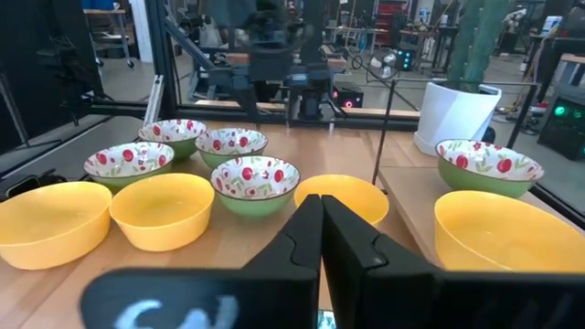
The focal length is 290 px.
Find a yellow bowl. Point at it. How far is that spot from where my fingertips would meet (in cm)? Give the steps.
Where the fingertips would meet: at (318, 212), depth ≈ 10.9 cm
Yellow bowl: at (161, 206), depth ≈ 41.5 cm
Ahead = object depth - fingertip depth = 41.5 - 10.9 = 30.6 cm
Right of the fingertips ≈ -19.4 cm
Down from the fingertips ≈ 4.3 cm
Distance = √(ahead² + right² + down²) = √(30.6² + (-19.4)² + 4.3²) = 36.5 cm
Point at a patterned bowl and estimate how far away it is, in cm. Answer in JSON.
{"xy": [254, 181], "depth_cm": 44.8}
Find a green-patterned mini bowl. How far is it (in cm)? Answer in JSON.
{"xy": [224, 144], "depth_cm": 54.7}
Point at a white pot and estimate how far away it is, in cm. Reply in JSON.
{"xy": [455, 111], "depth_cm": 55.6}
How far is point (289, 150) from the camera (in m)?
0.620
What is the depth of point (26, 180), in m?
0.375
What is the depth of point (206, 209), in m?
0.356
